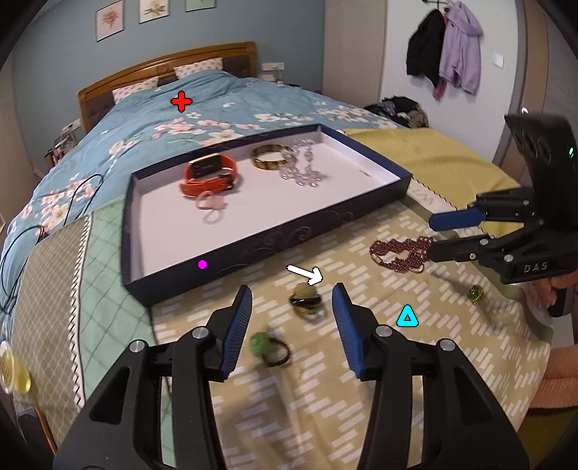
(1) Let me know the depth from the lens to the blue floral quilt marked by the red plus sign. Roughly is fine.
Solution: ~107 centimetres
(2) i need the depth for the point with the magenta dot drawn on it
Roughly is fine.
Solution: ~14 centimetres
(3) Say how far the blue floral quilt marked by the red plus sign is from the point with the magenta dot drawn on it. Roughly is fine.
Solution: ~139 centimetres
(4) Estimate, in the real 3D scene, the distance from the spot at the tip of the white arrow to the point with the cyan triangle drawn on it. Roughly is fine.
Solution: ~7 centimetres
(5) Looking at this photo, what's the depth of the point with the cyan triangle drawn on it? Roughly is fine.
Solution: ~14 centimetres
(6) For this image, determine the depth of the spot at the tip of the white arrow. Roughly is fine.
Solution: ~17 centimetres
